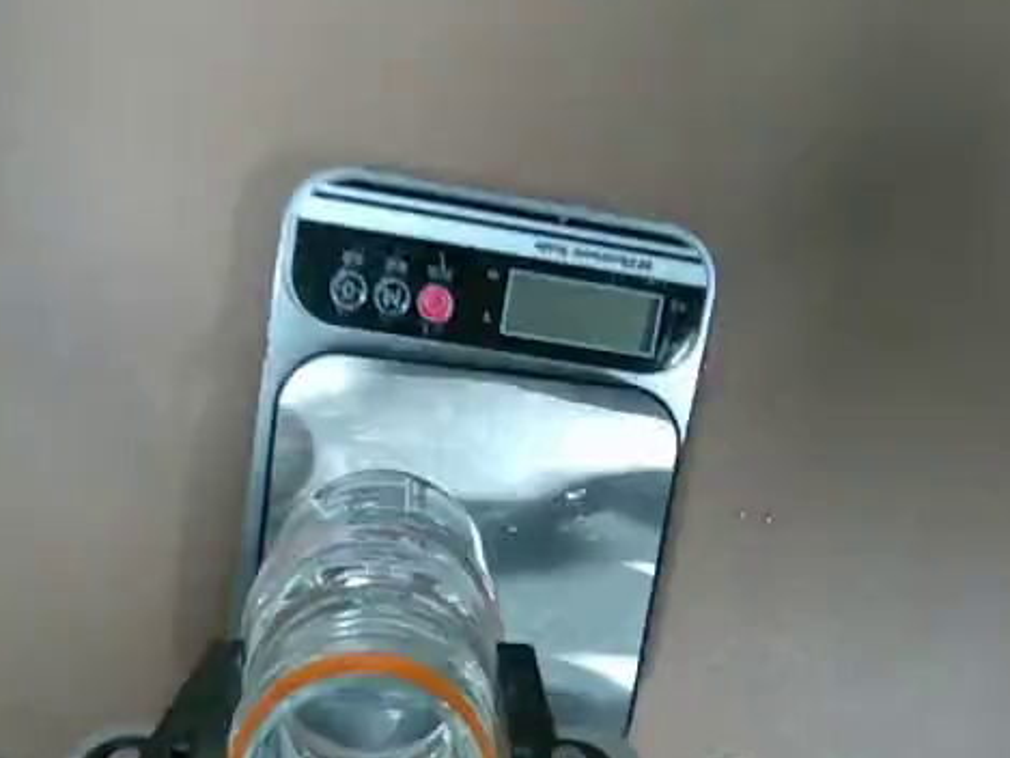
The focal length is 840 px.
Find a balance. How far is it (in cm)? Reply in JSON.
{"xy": [496, 347], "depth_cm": 29.0}
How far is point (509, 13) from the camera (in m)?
0.28
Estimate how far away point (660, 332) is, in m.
0.29
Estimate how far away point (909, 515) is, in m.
0.33
